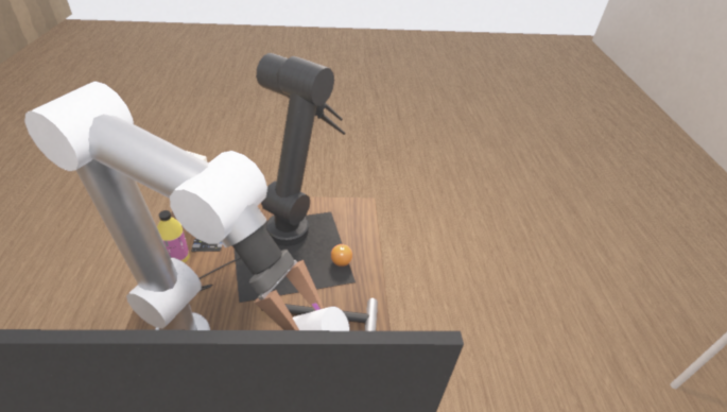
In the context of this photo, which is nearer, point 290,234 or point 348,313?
point 348,313

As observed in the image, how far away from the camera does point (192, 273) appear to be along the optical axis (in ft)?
3.04

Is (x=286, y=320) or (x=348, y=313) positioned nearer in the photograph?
(x=286, y=320)

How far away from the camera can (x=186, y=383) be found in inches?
24.02

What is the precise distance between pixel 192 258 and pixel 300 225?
1.068 ft

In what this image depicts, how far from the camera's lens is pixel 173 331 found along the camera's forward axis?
0.56 meters

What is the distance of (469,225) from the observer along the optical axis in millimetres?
2780

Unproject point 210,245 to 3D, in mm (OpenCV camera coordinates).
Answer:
(-455, 120, 1290)

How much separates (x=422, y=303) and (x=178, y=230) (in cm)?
145.4

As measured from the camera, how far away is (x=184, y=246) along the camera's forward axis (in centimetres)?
120.9

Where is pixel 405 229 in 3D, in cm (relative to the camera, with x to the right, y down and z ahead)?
(25.0, 15.0, 270.9)

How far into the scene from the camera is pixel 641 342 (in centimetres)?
222.5

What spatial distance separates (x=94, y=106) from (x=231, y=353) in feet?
1.40

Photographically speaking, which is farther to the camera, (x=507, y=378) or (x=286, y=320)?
(x=507, y=378)

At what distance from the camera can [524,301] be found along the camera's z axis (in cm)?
236.4

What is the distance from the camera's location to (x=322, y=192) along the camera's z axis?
114.99 inches

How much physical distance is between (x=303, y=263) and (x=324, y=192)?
7.184 ft
